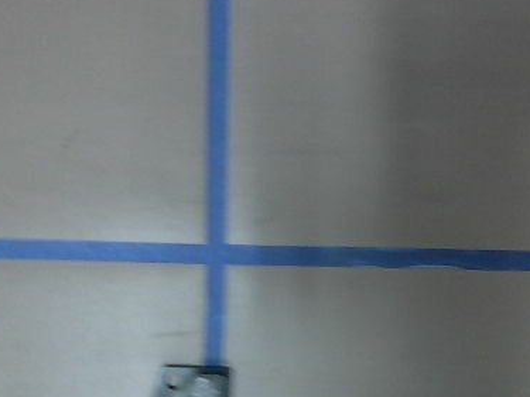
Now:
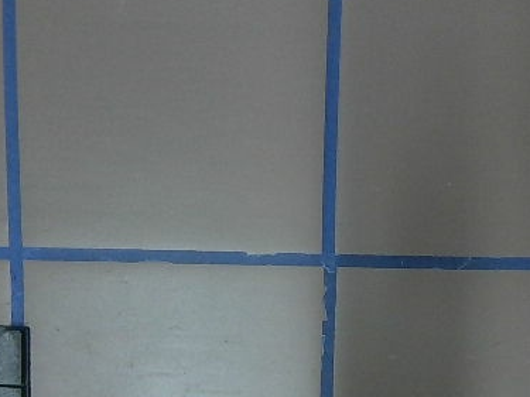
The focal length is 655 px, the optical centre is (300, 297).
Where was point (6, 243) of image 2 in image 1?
[200, 239]
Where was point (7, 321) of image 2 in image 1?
[198, 358]
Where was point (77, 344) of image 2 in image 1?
[304, 393]
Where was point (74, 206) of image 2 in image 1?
[310, 181]
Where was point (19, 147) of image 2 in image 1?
[226, 84]
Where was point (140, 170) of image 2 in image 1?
[418, 124]
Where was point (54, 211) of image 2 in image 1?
[278, 188]
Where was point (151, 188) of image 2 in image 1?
[434, 154]
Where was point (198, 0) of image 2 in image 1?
out of view
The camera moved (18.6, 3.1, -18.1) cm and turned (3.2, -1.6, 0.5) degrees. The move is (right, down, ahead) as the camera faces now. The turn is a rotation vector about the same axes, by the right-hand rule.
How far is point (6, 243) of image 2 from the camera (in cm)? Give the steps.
Match in image 1: (200, 239)
Lens distortion: small
With the camera's turn undone = (200, 239) rotated by (-3.2, 1.6, -0.5) degrees = (219, 277)
Disparity in x = 219 - 6 = 213 px
Pixels from centre = 219 - 300 = -81 px
Depth = (focal length · move right - pixels from centre · move ahead) / disparity = (655 · 18.6 - (-81) · (-18.1)) / 213 = (12183 - 1466.1) / 213 = 10716.9 / 213 = 50.3 cm
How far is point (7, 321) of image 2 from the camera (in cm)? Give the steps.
Match in image 1: (198, 358)
Lens distortion: small
With the camera's turn undone = (198, 358) rotated by (-3.2, 1.6, -0.5) degrees = (217, 396)
Disparity in x = 217 - 7 = 210 px
Pixels from centre = 217 - 300 = -83 px
Depth = (focal length · move right - pixels from centre · move ahead) / disparity = (655 · 18.6 - (-83) · (-18.1)) / 210 = (12183 - 1502.3) / 210 = 10680.7 / 210 = 50.9 cm
